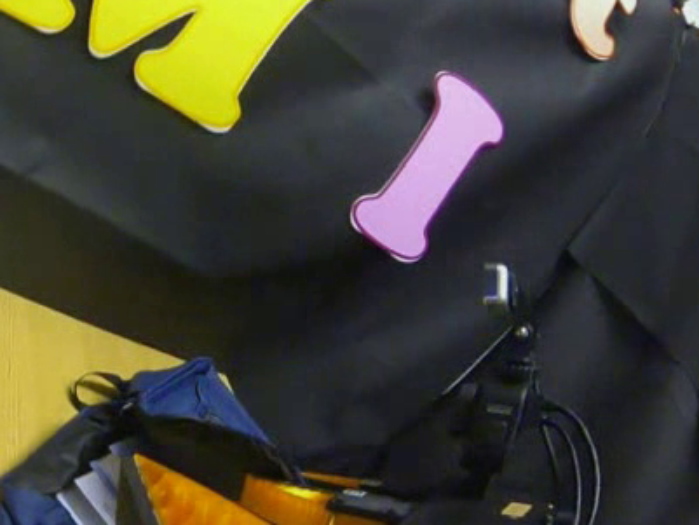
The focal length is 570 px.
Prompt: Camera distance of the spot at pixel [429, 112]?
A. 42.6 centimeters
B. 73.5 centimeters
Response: B

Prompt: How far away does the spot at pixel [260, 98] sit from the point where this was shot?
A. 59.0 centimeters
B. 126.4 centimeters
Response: A

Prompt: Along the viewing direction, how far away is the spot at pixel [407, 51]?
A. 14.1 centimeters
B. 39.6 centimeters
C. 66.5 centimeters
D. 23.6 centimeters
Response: C

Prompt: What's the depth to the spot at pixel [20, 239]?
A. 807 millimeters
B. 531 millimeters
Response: B

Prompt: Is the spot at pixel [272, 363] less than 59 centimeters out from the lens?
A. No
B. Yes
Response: A

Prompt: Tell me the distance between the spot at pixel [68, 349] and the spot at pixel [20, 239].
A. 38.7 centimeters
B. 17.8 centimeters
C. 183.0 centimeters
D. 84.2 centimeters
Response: B

